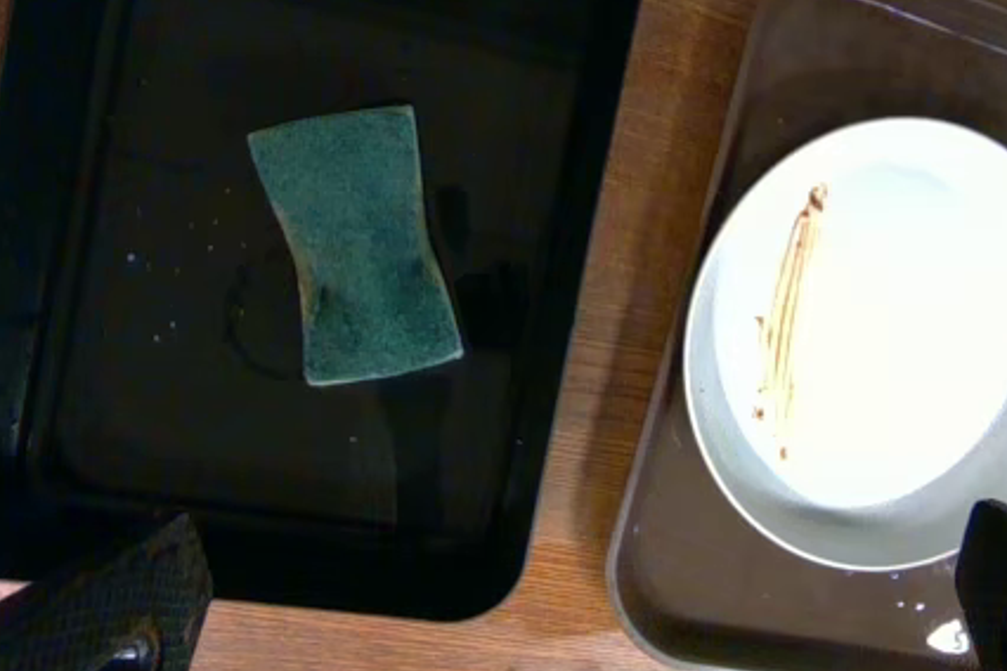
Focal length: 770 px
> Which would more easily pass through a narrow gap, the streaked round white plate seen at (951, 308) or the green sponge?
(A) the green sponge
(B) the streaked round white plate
A
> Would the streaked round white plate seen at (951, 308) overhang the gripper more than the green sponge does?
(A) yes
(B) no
A
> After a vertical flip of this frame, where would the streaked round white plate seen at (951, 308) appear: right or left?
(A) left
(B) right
B
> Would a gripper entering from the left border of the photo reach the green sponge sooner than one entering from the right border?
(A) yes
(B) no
A
